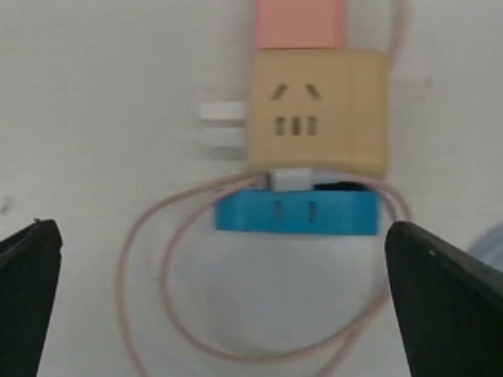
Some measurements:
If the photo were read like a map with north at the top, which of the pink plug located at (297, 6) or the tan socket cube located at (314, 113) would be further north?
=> the pink plug
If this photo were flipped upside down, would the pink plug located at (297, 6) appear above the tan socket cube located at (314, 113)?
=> no
